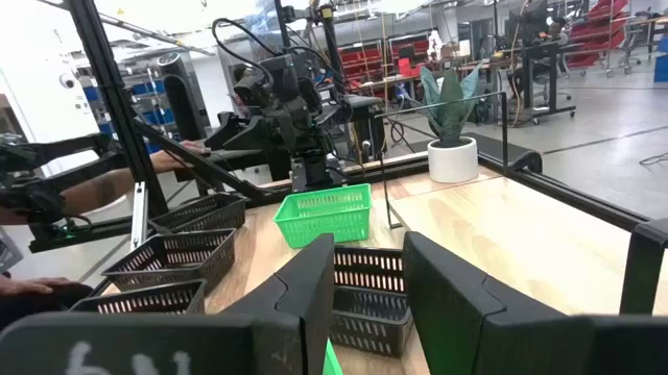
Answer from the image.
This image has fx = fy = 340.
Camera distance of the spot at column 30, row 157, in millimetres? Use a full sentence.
Seen from the camera, the spot at column 30, row 157 lies at a depth of 663 mm.
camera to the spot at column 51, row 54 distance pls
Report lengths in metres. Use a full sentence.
In this image, the depth of the spot at column 51, row 54 is roughly 2.998 m.
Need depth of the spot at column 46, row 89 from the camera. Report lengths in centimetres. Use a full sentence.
The distance from the camera to the spot at column 46, row 89 is 296.1 cm.
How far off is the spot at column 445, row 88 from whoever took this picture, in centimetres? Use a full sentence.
Relative to the camera, the spot at column 445, row 88 sits at a depth of 65.7 cm.
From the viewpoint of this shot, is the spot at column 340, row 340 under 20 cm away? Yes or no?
No
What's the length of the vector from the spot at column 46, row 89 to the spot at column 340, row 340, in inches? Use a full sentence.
Measured point to point, the spot at column 46, row 89 and the spot at column 340, row 340 are 151.1 in apart.
